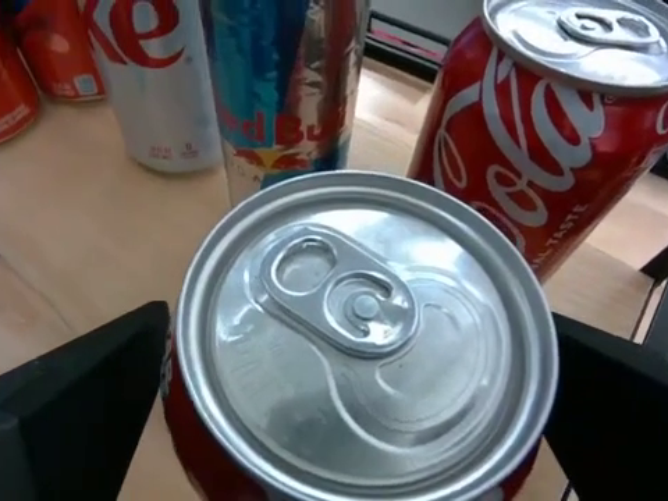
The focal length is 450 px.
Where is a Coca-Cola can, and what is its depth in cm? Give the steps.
Pixel: (555, 118)
Opposite edges: (463, 29), (643, 173)
Span in pixels = sqrt((643 - 463)^2 + (173 - 29)^2) = 231 px
True span ≈ 6.0 cm
Distance from the camera = focal length * true span / span in pixels = 450 * 6.0 / 231 = 11.7 cm
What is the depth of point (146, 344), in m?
0.093
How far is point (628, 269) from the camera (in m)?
0.225
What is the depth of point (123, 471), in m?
0.087
